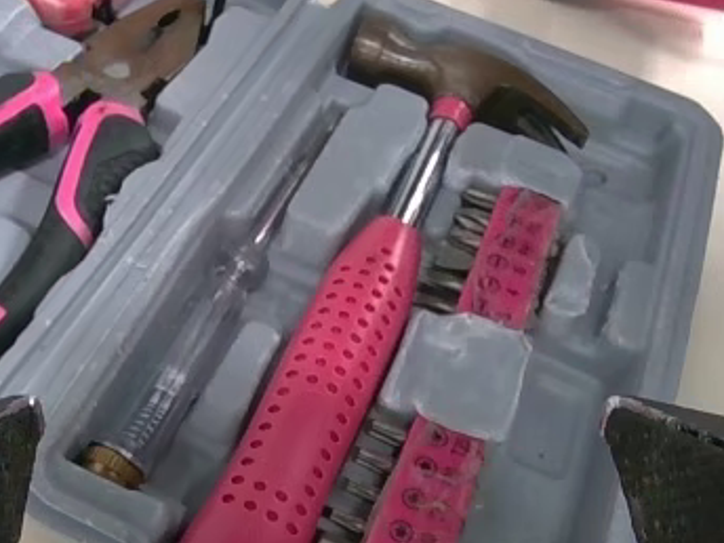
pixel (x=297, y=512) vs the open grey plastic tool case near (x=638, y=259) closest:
Pixel (x=297, y=512).
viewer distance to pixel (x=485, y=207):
22.7 centimeters.
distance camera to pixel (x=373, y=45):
25.5 centimeters.
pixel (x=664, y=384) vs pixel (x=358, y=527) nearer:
Pixel (x=358, y=527).
